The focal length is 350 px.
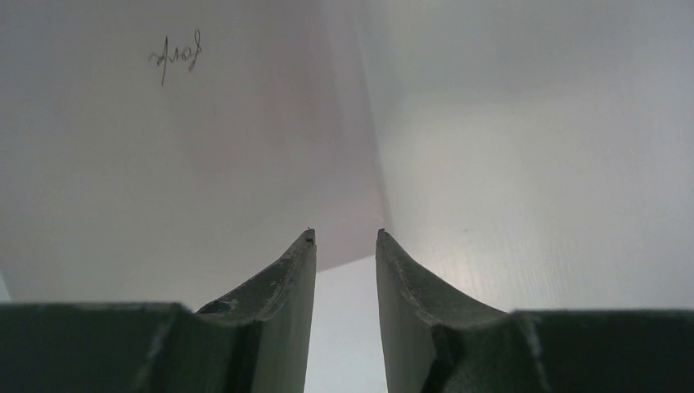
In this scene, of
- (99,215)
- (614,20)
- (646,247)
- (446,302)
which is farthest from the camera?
(99,215)

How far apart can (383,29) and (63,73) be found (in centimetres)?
22.4

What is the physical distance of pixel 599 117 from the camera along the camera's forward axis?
202mm

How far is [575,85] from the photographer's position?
0.657 feet

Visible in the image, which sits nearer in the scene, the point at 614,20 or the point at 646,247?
the point at 614,20

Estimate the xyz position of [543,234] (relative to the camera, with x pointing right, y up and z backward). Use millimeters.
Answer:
(122, -24, -222)

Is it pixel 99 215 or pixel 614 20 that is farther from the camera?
pixel 99 215

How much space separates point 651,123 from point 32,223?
1.427 ft

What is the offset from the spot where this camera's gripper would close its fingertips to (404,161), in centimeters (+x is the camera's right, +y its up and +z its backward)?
(3.6, 3.9, -7.5)

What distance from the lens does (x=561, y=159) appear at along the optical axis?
0.691 feet

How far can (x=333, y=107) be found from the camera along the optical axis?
22.4 cm

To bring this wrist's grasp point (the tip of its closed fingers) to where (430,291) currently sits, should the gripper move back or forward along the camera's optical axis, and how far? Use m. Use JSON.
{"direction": "back", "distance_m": 0.064}

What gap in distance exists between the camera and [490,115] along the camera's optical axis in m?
0.211

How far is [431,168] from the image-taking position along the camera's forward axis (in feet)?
0.731

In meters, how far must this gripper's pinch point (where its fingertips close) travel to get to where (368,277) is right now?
0.106

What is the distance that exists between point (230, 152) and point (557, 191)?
0.698ft

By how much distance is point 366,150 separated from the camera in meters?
0.227

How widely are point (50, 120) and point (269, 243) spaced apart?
0.604 ft

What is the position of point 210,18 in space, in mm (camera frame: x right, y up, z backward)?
(-89, 113, -222)

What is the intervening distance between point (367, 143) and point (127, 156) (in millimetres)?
174

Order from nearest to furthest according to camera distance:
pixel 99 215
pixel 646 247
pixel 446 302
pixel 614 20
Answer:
pixel 446 302, pixel 614 20, pixel 646 247, pixel 99 215

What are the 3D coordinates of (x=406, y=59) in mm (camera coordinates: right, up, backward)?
(34, 82, -211)

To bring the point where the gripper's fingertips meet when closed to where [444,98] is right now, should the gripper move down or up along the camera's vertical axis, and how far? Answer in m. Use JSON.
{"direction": "up", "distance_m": 0.076}

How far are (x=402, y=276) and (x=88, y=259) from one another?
287 mm

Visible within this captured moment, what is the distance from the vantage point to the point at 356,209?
0.776ft

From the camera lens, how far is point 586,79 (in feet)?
0.653
